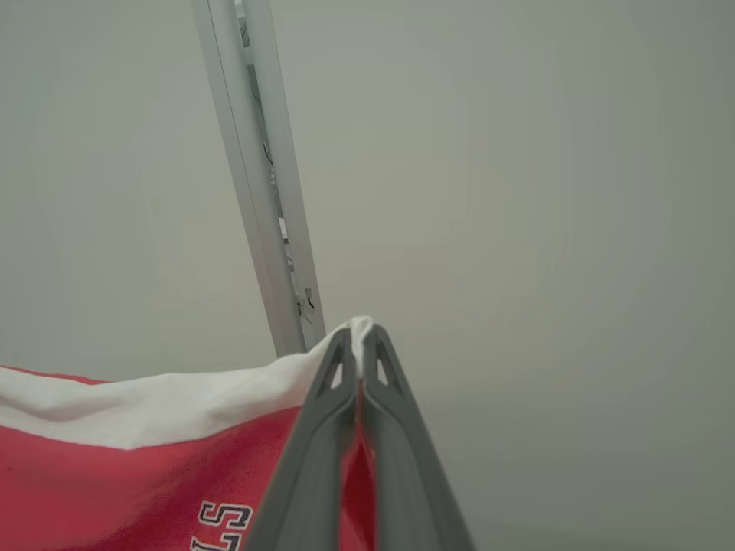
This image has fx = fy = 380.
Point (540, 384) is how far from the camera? That's 0.381 m.
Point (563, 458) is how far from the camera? That's 0.405 m.
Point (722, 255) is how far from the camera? That's 0.310 m.
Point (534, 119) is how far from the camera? That's 0.317 m.
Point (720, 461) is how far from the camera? That's 0.357 m.
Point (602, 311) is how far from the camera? That's 0.346 m.
